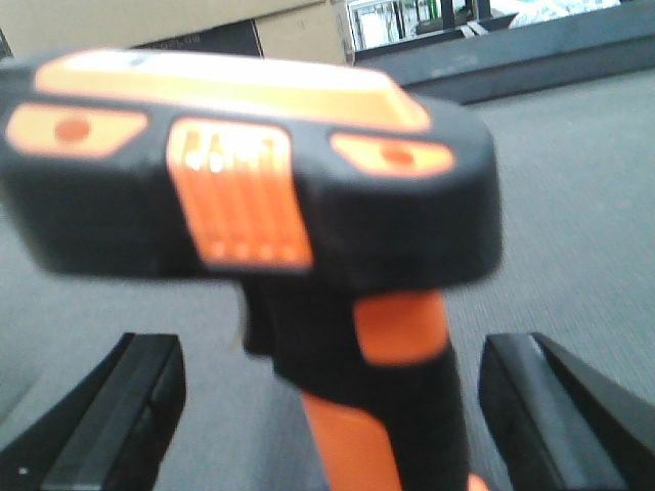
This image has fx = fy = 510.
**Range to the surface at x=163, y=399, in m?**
Roughly 0.097m from the viewpoint.

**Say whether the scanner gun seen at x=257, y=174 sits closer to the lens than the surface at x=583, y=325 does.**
yes

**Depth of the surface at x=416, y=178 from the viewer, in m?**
It's roughly 0.090m from the lens.

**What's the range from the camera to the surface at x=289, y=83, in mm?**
Approximately 107mm.

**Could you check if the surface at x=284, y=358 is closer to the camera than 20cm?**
yes

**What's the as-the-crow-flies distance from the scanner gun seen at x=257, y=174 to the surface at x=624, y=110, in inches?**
The distance is about 22.7in.

